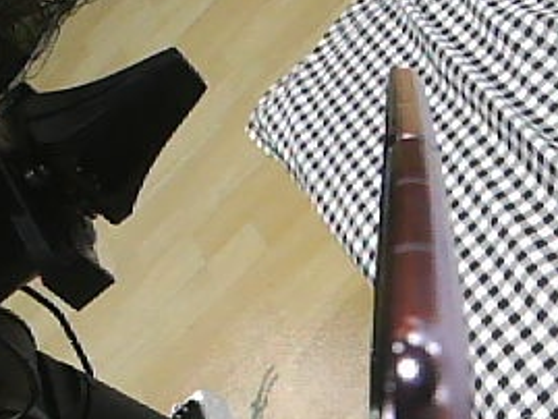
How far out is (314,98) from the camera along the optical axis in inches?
50.69

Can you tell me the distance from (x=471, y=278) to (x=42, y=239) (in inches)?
21.93

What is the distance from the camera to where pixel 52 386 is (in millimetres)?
522

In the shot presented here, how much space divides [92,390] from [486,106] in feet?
2.027

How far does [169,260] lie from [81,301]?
190.4 cm

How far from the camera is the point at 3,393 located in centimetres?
48.4

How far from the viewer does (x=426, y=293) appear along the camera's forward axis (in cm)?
10.7

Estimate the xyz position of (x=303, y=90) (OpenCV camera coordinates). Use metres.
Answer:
(0.034, -0.150, 1.315)

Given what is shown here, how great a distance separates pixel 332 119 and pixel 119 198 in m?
0.779

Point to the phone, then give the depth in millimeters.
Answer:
(413, 262), 112 millimeters

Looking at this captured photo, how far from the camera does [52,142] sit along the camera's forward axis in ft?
1.477

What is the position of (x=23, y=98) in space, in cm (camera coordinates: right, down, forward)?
(-11.1, -4.8, 48.2)

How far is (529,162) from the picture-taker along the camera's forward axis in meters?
0.950

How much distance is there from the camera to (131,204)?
0.476 m

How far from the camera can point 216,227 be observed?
2.266 meters
